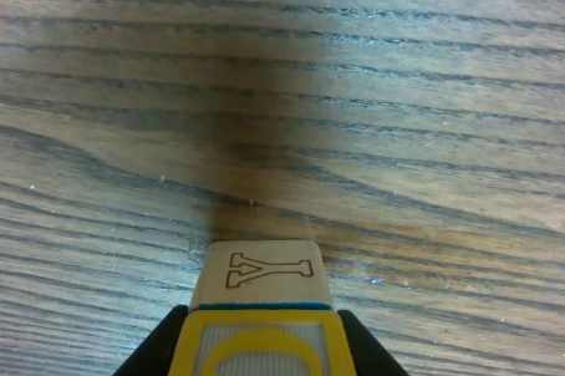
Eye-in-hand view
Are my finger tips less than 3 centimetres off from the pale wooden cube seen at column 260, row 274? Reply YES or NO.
YES.
